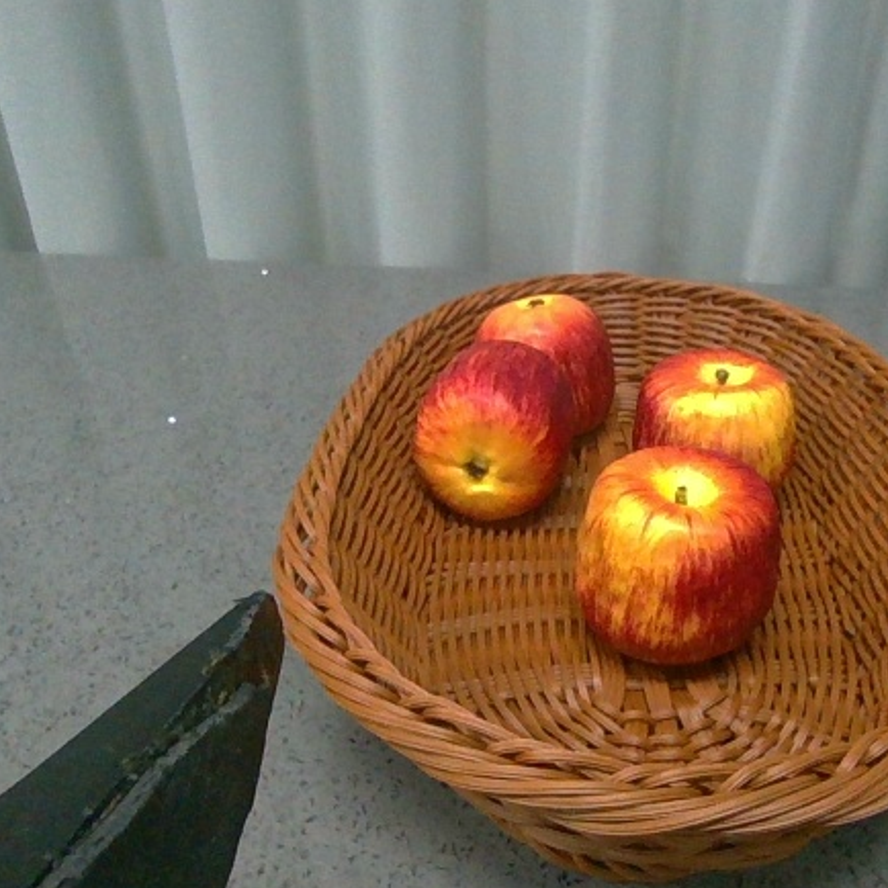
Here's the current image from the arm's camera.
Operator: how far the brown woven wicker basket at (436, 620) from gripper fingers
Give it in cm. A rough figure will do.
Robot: 21
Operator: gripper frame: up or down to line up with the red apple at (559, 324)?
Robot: down
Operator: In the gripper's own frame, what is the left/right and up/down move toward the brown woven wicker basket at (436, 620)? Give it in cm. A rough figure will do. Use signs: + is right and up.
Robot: [-5, -14]
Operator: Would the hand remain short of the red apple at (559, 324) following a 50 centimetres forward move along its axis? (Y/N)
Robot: N
